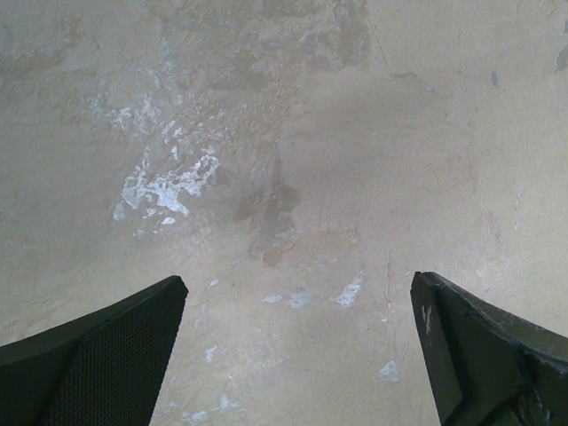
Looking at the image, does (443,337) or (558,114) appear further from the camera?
(558,114)

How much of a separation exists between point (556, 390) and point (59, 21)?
316 millimetres

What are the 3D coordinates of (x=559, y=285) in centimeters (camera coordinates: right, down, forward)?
(22.0, 5.8, 28.1)

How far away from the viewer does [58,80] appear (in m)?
0.262

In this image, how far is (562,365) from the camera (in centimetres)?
5.7

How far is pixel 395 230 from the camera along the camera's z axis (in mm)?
275

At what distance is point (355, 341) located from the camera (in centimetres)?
28.0

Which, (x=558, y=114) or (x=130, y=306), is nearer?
(x=130, y=306)

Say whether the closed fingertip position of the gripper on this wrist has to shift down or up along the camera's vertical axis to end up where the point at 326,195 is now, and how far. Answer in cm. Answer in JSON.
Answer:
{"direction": "up", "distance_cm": 3.8}

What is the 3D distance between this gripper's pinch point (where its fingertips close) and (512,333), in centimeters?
8.0

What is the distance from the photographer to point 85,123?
265 mm

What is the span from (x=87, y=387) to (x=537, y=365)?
0.295 ft

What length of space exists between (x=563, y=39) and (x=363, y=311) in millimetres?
256

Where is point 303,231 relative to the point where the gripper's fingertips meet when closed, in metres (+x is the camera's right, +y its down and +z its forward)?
(0.007, -0.013, 0.125)

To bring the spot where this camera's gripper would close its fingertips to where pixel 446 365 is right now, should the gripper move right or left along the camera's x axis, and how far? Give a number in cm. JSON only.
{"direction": "right", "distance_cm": 4.0}

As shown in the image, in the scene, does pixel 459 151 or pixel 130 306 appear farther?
pixel 459 151

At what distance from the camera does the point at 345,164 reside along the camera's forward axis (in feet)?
0.887

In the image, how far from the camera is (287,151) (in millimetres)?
269

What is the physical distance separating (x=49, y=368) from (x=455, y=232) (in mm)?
266

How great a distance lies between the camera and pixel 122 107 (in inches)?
10.41

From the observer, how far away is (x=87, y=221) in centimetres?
26.9

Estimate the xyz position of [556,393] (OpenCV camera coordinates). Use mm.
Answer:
(44, 29, 56)

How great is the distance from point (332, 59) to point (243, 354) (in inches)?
8.65

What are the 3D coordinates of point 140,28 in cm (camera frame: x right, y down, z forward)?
(-9.4, -12.1, 26.1)

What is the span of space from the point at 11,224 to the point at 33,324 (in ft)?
0.225
